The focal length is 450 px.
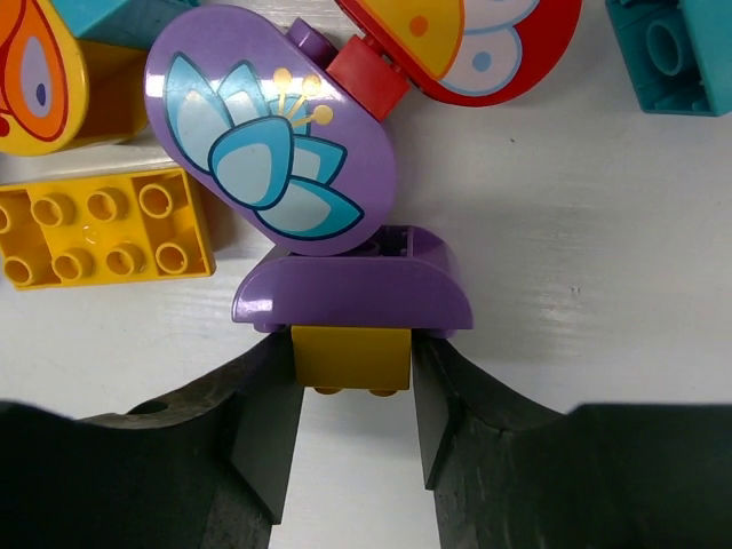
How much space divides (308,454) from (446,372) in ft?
0.331

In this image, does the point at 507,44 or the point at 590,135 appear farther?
the point at 590,135

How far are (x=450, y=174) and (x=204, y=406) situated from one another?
9.1 cm

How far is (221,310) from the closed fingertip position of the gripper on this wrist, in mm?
47

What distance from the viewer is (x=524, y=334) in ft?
0.483

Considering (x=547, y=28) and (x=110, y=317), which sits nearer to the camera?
(x=547, y=28)

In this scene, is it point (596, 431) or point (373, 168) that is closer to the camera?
point (596, 431)

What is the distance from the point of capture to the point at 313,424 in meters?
0.167

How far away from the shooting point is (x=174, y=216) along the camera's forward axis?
12.6 centimetres

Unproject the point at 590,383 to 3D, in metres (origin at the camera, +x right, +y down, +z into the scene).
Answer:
(0.073, 0.038, 0.152)

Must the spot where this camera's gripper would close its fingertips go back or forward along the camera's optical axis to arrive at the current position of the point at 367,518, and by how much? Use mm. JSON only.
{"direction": "forward", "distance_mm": 33}

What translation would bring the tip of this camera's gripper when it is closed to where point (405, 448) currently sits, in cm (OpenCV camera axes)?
(1.7, 4.8, 1.9)

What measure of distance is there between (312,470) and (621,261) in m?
0.134

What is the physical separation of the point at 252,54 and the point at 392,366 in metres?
0.082

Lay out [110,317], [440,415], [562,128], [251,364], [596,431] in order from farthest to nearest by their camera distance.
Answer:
1. [110,317]
2. [562,128]
3. [251,364]
4. [440,415]
5. [596,431]

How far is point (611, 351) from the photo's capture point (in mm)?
147

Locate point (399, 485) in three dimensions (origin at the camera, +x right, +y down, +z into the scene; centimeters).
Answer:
(0.9, 8.4, 17.5)

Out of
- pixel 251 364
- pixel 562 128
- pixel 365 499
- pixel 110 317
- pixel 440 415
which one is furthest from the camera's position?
pixel 365 499

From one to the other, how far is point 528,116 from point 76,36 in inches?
4.37

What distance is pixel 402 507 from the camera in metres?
0.178

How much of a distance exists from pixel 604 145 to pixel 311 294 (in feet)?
0.298

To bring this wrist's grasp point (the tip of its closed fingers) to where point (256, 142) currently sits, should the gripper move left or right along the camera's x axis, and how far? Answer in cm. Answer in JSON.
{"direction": "left", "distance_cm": 2.1}

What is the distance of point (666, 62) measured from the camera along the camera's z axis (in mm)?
104

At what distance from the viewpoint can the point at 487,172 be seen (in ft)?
0.426

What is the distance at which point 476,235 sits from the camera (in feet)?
0.449

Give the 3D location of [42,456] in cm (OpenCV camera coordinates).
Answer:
(-2.8, 1.5, 3.7)

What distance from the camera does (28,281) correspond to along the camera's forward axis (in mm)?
129
